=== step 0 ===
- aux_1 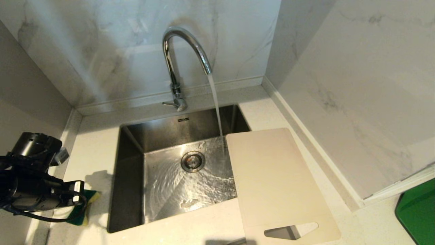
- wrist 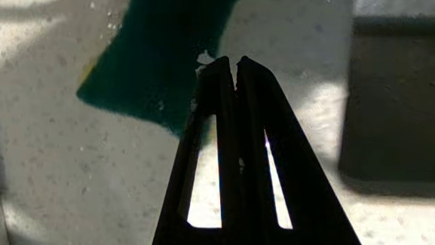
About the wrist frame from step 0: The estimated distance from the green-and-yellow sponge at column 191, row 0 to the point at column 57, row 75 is 3 in.
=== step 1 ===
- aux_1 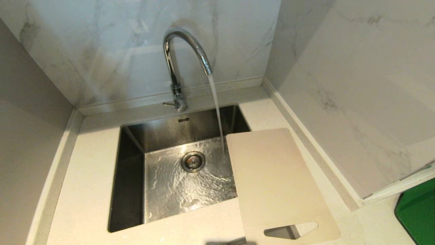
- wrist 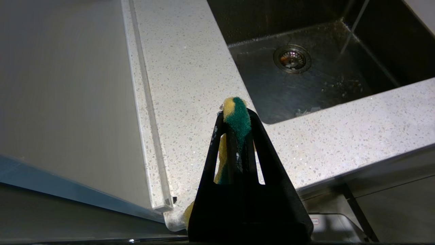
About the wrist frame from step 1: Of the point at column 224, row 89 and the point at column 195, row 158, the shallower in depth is the point at column 195, row 158.
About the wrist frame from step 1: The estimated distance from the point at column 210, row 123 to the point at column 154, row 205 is 6 in.
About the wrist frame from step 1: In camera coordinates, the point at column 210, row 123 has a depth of 14 in.
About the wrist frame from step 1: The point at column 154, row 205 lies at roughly 10 in from the camera.
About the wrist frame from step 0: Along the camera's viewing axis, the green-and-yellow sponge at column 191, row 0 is 7 in out.
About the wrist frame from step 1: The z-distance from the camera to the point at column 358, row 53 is 27 in.
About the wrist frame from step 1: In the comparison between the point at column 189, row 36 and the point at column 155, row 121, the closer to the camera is the point at column 155, row 121.
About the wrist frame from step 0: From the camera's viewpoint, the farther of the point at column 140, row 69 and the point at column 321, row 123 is the point at column 321, row 123.
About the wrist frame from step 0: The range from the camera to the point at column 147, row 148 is 9 in.
